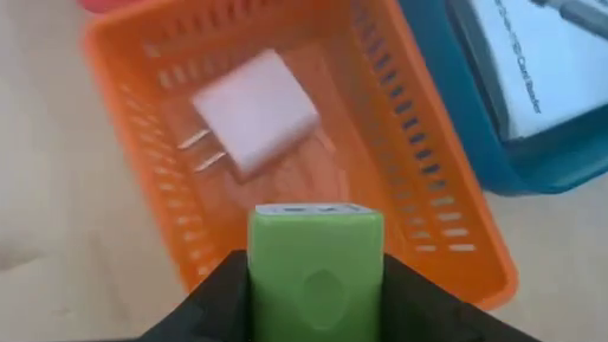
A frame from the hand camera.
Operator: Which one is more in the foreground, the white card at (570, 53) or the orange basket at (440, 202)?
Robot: orange basket
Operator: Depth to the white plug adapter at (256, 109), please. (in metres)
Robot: 0.167
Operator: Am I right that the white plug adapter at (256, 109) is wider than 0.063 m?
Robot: no
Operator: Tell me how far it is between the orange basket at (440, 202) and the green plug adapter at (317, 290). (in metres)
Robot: 0.108
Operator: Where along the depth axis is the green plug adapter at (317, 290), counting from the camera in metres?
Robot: 0.090
